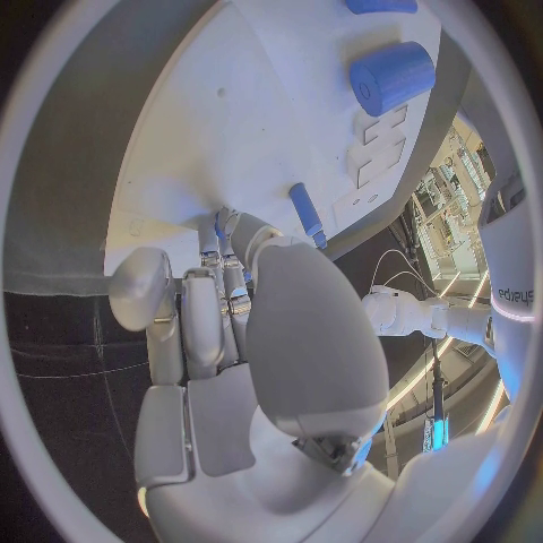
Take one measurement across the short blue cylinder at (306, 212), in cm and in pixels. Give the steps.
Real size ≈ 4.3 cm
Opposite edges: (295, 186), (315, 232)
Size in pixels = sqrt((315 - 295)^2 + (232 - 186)^2) = 50 px
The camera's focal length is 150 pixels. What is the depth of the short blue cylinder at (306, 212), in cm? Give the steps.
Distance = focal length * real size / size in pixels = 150 * 4.3 / 50 = 12.9 cm
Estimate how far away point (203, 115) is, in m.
0.064
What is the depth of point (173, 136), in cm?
6.5
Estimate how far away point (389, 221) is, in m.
0.527
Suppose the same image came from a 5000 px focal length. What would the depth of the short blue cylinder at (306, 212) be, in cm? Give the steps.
Distance = focal length * real size / size in pixels = 5000 * 4.3 / 50 = 430.0 cm
